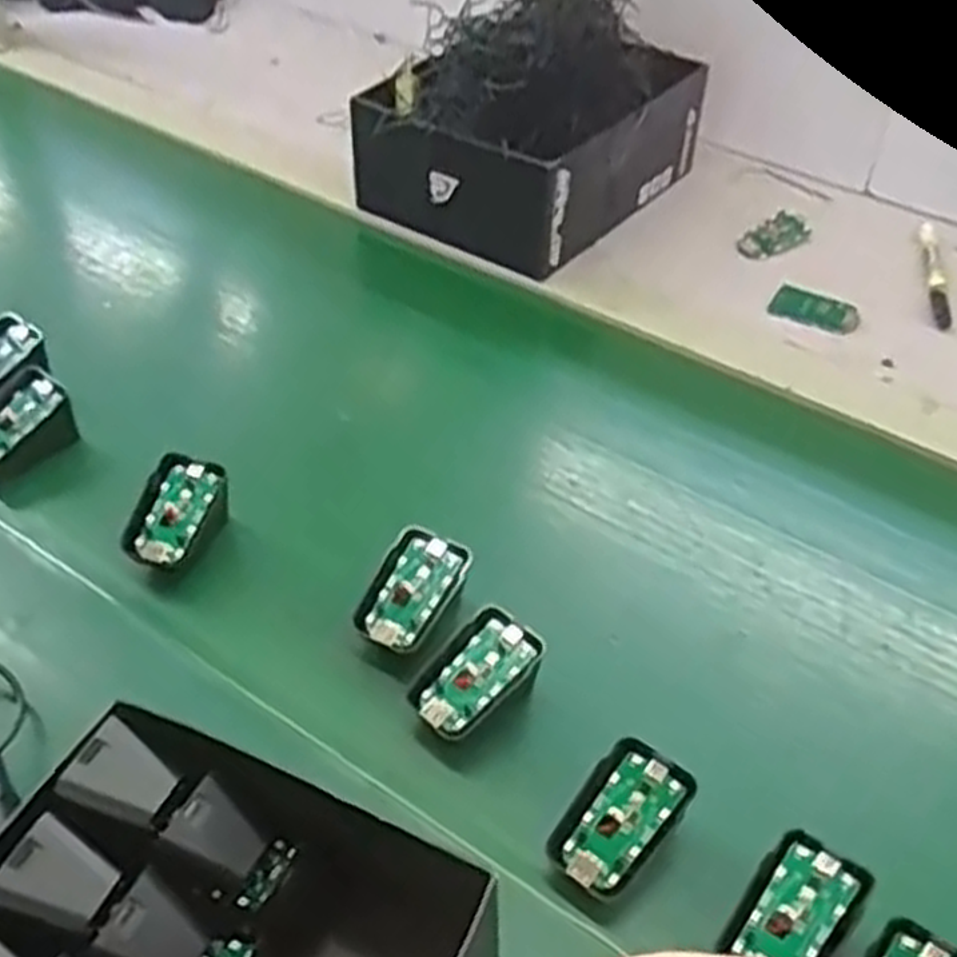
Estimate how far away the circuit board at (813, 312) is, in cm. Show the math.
Edge pixels: (771, 297), (860, 323)
True span ≈ 6.8 cm
Span in pixels = sqrt((860 - 771)^2 + (323 - 297)^2) = 93 px
Focal length ≈ 1060 px
Distance = focal length * true span / span in pixels = 1060 * 6.8 / 93 = 77.5 cm
